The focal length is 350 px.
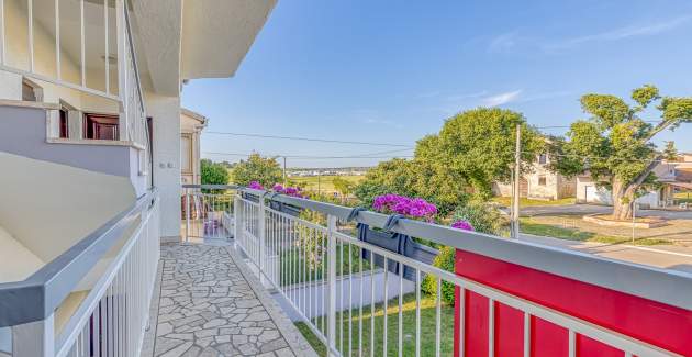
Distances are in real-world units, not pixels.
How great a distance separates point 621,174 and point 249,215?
63.1 ft

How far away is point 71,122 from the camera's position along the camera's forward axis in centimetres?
534

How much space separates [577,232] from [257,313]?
13.8 m

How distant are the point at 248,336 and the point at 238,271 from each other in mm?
1632

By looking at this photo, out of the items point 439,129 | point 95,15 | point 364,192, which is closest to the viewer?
point 95,15

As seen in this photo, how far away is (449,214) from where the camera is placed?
1383 centimetres

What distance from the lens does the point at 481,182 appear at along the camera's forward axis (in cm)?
2236

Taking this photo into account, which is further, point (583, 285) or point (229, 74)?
point (229, 74)

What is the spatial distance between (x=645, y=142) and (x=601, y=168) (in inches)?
84.4

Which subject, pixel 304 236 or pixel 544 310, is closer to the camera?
pixel 544 310

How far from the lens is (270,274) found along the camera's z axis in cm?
329

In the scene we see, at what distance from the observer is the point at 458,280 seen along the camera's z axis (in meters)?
1.00

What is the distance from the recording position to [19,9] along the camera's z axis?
3.56 metres

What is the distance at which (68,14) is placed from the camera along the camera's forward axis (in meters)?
3.53

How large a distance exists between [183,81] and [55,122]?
270 cm

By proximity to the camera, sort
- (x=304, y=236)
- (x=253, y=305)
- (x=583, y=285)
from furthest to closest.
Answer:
(x=253, y=305)
(x=304, y=236)
(x=583, y=285)

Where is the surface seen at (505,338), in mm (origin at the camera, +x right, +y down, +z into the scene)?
(416, 417, 900)

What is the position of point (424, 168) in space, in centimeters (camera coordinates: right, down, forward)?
(369, -46, 1627)

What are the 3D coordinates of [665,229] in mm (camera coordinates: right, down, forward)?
(10156, 1608, 11008)

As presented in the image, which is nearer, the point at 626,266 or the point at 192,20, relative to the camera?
the point at 626,266

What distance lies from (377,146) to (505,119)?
31.4ft

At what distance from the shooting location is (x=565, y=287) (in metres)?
0.72

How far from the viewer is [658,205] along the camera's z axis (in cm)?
1470
